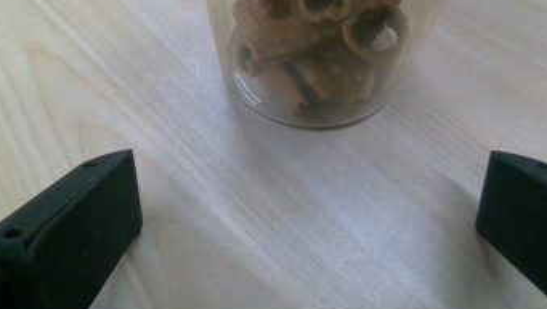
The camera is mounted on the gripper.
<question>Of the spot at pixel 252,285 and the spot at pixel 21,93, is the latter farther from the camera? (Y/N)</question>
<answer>Y</answer>
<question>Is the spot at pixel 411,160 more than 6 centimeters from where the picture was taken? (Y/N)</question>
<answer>Y</answer>
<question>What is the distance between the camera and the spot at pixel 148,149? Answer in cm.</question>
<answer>10.6 centimeters</answer>
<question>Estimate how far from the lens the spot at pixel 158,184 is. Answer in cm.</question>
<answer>10.2 centimeters</answer>
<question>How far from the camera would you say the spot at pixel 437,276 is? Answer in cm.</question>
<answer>9.0 centimeters</answer>
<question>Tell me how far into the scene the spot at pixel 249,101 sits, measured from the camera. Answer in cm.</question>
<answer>11.0 centimeters</answer>
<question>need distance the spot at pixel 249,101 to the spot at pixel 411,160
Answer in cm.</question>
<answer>5.3 centimeters</answer>
